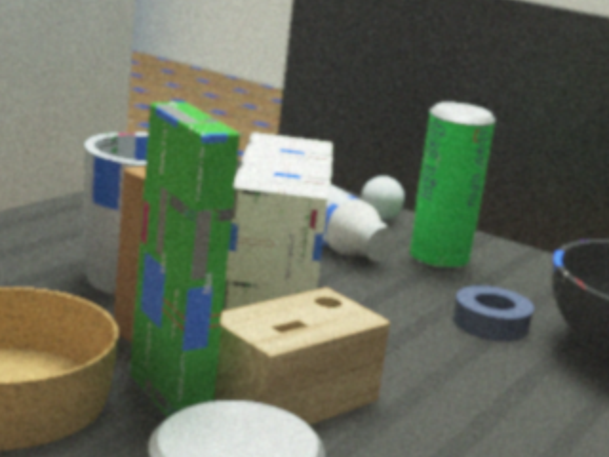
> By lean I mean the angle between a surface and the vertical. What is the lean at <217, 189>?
0 deg
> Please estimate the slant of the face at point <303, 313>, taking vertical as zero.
88 deg
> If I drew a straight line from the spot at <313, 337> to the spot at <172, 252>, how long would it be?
9.3 centimetres
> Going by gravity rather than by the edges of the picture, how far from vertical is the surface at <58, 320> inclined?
3 deg
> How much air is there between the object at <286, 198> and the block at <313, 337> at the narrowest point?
3.4 centimetres
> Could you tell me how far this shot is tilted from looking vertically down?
71 deg
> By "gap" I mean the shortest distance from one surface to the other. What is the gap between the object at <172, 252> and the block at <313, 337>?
0.6 centimetres
